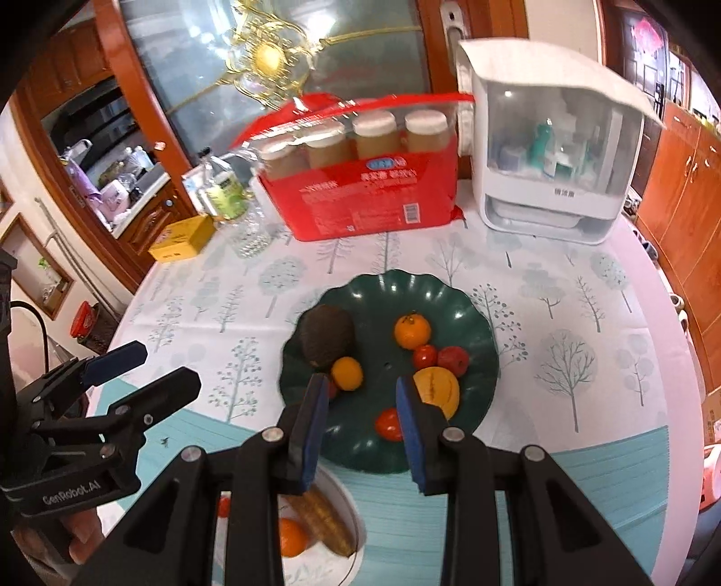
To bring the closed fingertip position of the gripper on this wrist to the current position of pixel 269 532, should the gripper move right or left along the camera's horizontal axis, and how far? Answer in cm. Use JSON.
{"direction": "left", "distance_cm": 2.2}

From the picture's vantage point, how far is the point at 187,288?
48.2 cm

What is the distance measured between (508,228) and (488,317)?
17.5 centimetres

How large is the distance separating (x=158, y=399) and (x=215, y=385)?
0.908 feet

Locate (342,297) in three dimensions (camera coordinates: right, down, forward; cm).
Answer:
(-2.5, -1.7, 35.5)

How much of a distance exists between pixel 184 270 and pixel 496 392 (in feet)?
2.067

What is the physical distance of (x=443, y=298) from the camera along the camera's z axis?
323 mm

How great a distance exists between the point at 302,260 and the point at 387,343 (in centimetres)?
21.8

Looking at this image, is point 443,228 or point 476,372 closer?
point 476,372

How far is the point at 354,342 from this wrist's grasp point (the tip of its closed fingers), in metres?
0.197

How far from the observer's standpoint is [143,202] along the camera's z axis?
3.510ft

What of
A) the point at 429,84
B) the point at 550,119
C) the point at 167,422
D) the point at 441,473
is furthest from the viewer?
the point at 429,84

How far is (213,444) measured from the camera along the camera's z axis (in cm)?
28.9

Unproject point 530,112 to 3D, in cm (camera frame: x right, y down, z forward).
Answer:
(21.3, -25.0, 23.2)

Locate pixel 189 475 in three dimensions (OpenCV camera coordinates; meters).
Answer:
(-0.047, 0.045, 0.055)

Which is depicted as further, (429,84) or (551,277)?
(429,84)

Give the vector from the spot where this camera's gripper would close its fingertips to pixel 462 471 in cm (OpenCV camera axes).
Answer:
(2.6, 0.7, -6.8)

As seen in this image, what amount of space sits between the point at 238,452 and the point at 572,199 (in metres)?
0.434

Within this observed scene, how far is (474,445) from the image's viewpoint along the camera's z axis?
2.79 inches

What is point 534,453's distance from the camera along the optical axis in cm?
6.2

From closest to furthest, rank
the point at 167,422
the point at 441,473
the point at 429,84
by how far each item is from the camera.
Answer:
1. the point at 441,473
2. the point at 167,422
3. the point at 429,84

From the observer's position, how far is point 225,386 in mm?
336

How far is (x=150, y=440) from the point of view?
11.86 inches

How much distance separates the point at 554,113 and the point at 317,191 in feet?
1.155

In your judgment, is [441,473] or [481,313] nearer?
[441,473]

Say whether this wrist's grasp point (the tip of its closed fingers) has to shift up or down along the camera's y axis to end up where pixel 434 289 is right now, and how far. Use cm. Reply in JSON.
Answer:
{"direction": "up", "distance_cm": 6.2}

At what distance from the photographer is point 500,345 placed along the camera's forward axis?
29.1cm
